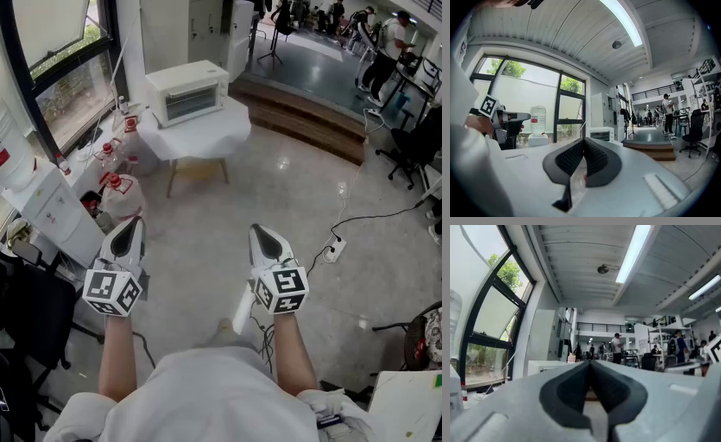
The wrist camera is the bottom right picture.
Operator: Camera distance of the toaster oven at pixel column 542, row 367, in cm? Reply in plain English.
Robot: The toaster oven at pixel column 542, row 367 appears at a camera distance of 80.6cm.
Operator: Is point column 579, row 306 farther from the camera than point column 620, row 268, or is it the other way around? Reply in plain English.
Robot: Between point column 579, row 306 and point column 620, row 268, the greater distance from the camera belongs to point column 579, row 306.
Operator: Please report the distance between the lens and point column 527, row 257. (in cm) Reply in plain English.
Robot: From the viewpoint of this photo, point column 527, row 257 is 102.8cm away.
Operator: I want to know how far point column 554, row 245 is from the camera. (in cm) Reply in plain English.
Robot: The distance between the lens and point column 554, row 245 is 106.4cm.
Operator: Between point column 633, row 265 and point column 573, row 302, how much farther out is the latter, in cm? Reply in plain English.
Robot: Taking point column 633, row 265 as the reference, point column 573, row 302 is farther away by 174.0cm.
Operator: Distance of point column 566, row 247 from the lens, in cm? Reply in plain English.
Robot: The camera sees point column 566, row 247 at a depth of 112.3cm.
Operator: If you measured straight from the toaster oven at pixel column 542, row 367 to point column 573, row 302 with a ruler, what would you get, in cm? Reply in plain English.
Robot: Straight-line distance, the toaster oven at pixel column 542, row 367 to point column 573, row 302: 245.0cm.
